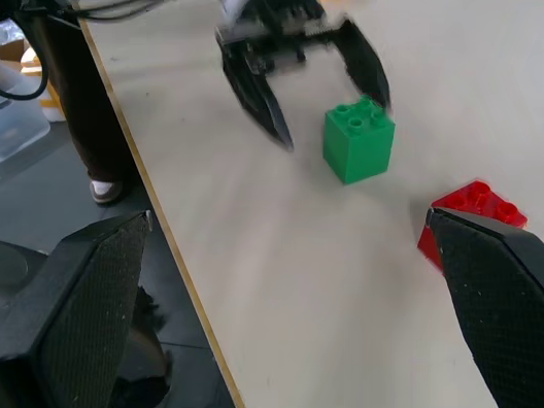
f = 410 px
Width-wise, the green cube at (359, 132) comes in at 2 in.
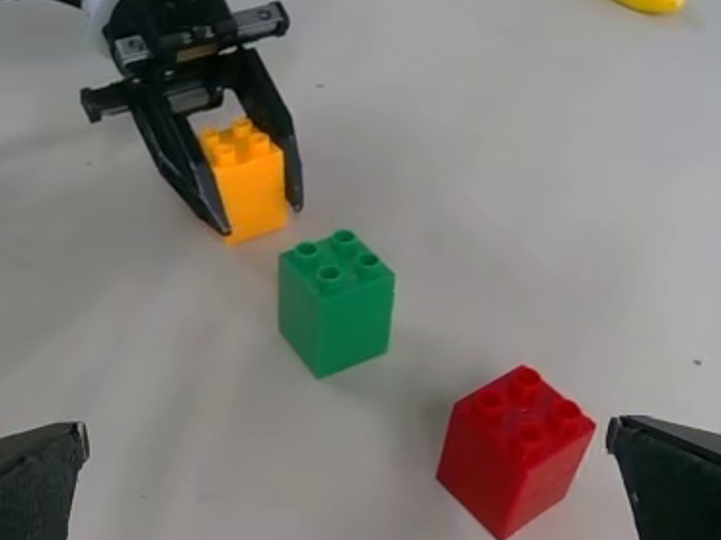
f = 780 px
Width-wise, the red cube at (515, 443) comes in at 2 in.
